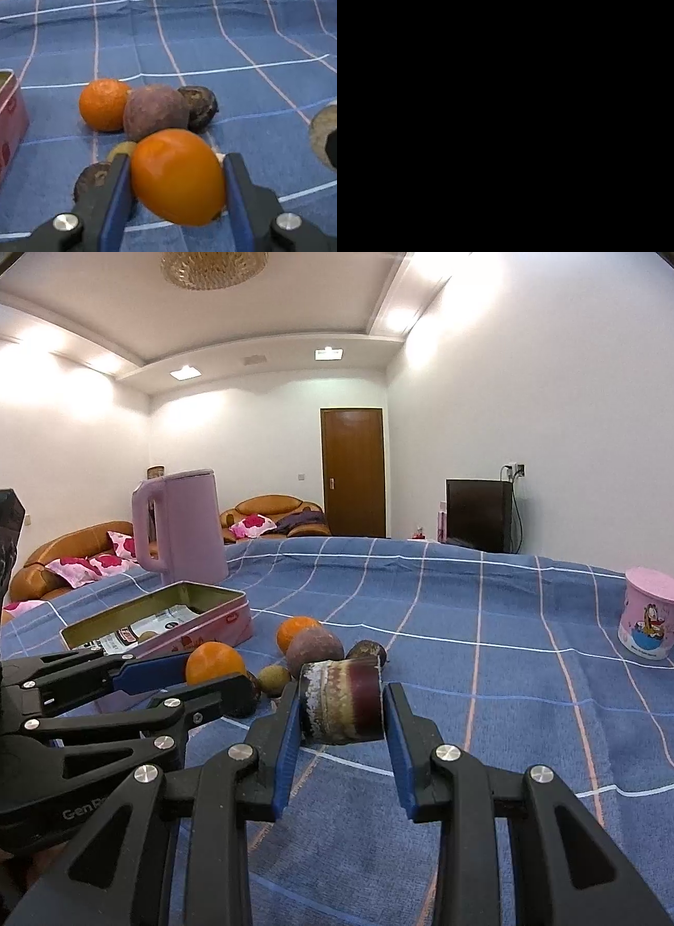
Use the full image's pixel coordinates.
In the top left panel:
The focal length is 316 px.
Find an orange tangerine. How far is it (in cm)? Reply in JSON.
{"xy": [104, 105], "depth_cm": 23.5}
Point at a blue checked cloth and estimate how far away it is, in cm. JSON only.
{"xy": [290, 60], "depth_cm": 36.6}
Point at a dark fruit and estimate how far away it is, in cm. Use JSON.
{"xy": [199, 105], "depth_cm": 24.3}
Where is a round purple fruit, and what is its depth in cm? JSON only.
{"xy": [155, 112], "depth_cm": 20.3}
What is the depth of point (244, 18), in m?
0.47
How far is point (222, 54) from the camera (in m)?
0.39
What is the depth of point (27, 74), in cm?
33.7
